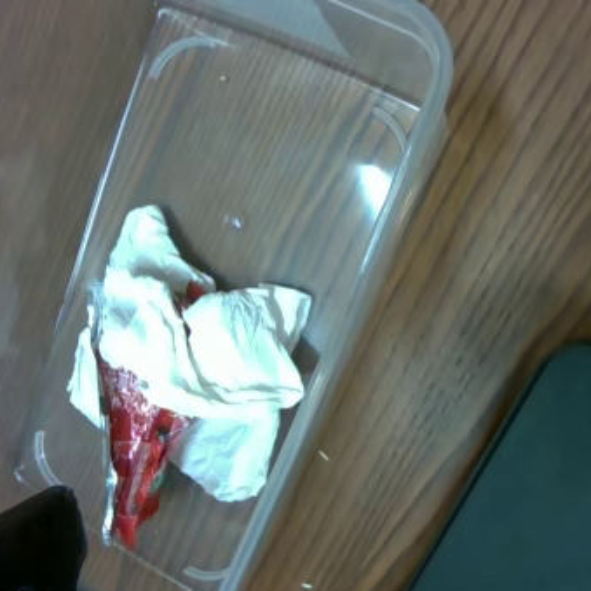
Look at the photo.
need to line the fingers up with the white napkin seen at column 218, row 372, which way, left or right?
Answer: Left, I think.
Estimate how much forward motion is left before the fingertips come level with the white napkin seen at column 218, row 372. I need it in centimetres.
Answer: 15.3 centimetres or so.
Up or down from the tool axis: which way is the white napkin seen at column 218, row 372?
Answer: Move down.
